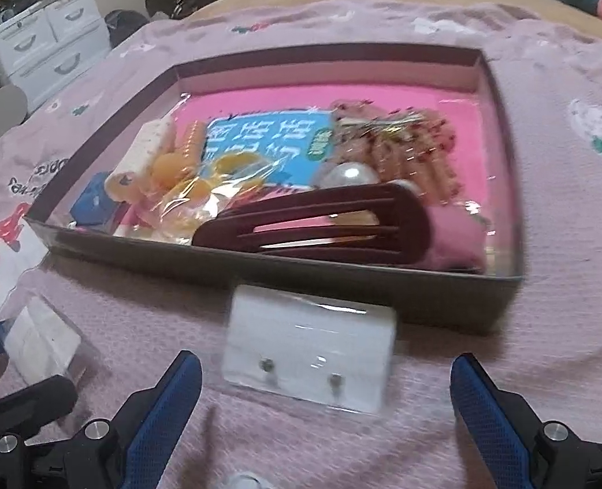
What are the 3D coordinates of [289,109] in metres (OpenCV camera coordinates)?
(-0.010, -0.107, 0.268)

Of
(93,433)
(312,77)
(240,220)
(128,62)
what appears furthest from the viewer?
(128,62)

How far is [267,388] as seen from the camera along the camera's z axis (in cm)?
12.8

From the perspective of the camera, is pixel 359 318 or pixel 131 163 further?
pixel 131 163

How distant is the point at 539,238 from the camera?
0.143 m

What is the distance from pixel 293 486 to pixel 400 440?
0.132 feet

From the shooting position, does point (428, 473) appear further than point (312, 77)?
No

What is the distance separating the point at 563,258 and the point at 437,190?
7.1 cm

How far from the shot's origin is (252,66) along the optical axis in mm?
307

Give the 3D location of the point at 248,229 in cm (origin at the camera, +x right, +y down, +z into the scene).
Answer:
(-2.3, -0.7, 15.8)

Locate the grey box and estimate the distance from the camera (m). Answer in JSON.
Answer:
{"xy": [271, 265], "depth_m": 0.130}

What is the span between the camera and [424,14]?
39.4 centimetres

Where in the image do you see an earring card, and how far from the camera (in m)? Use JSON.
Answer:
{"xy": [309, 346], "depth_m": 0.126}

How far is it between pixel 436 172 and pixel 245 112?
0.606 ft

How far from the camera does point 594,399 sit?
0.291 feet

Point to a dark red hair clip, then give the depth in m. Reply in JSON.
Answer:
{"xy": [318, 226], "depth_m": 0.147}

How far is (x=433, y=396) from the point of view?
0.112m

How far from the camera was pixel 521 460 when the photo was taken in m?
0.055

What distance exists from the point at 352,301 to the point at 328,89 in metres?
0.219

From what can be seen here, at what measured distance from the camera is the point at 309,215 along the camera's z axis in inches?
5.85
